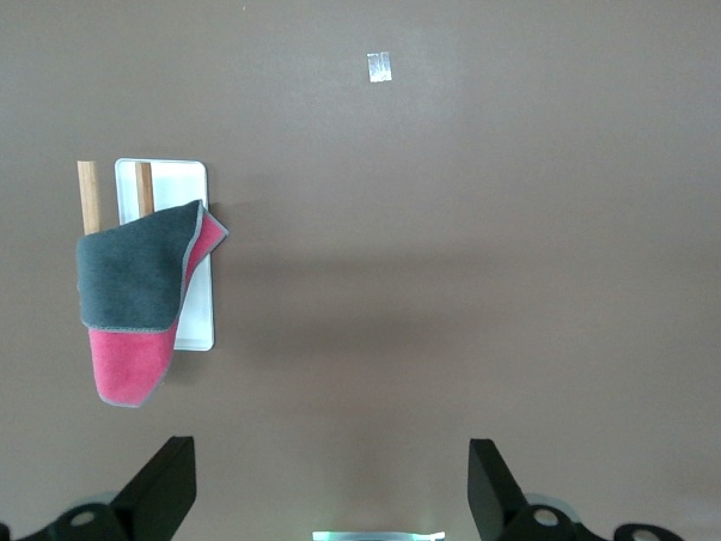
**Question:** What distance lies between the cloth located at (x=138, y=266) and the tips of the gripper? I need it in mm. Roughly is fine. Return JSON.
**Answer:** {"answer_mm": 367}

